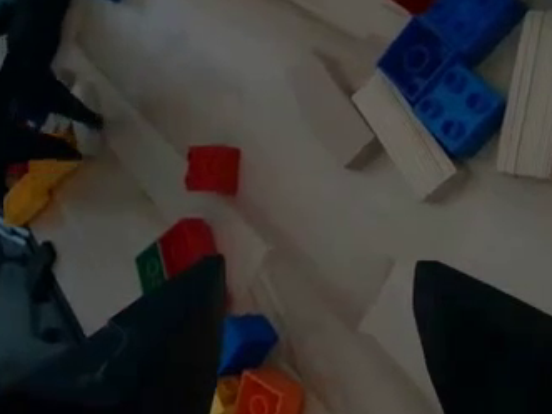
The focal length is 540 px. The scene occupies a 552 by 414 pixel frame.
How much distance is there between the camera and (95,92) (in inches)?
20.63

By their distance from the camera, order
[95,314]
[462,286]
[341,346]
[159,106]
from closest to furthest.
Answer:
[462,286]
[341,346]
[159,106]
[95,314]

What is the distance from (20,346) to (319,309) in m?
2.346

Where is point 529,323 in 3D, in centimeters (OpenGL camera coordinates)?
(3.6, -1.6, -7.7)

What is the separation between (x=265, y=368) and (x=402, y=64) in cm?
19.4

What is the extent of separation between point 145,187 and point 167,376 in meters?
0.395

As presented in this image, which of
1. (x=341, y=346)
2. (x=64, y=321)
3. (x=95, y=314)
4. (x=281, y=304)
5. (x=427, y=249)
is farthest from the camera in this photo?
(x=64, y=321)

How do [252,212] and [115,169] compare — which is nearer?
[252,212]

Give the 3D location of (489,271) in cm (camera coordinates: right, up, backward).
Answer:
(9.9, -3.0, -25.2)

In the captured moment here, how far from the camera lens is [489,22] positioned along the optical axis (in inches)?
9.49

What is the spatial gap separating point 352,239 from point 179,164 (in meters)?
0.173

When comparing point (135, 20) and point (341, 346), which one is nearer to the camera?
point (341, 346)

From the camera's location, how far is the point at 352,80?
0.315m

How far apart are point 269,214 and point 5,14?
41.5 cm

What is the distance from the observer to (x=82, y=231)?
1.685 feet

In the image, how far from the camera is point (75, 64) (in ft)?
1.831

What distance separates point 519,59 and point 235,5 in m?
0.225

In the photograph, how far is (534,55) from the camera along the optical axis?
0.232m

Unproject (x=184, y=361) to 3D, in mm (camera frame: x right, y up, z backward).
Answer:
(-12, -21, -74)

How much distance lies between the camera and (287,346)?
1.083 feet

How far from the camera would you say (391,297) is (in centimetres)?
28.6

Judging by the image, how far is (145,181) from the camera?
0.450m

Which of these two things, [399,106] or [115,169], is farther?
[115,169]
